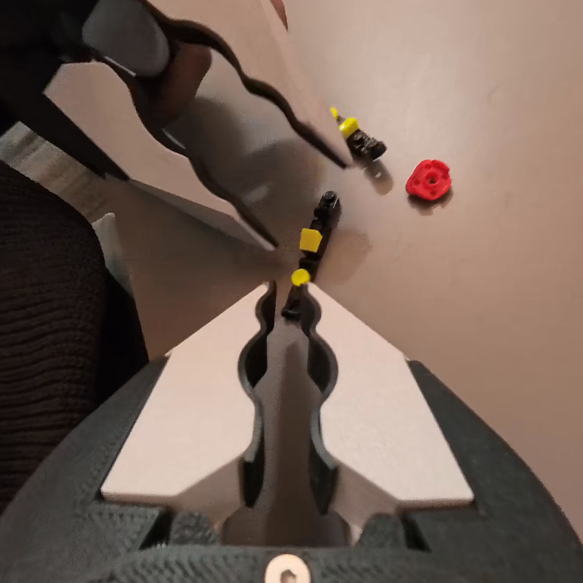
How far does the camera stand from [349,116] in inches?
7.78

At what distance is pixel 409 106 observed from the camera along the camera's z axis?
185 mm

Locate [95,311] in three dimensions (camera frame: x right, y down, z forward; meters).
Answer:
(-0.102, 0.011, 0.196)

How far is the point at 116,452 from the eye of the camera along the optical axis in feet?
0.225

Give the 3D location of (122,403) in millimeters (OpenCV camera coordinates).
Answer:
(-36, 25, 80)

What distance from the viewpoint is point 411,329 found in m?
0.149

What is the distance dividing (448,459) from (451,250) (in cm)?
10.4

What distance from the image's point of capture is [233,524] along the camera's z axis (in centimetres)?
14.8

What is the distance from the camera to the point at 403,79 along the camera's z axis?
0.192 metres

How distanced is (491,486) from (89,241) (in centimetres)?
23.9

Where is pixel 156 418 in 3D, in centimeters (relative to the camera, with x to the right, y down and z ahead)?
(-2.8, 2.7, 7.6)

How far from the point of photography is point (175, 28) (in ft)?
0.466

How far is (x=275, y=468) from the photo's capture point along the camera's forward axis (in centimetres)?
15.0

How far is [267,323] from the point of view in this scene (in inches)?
4.98
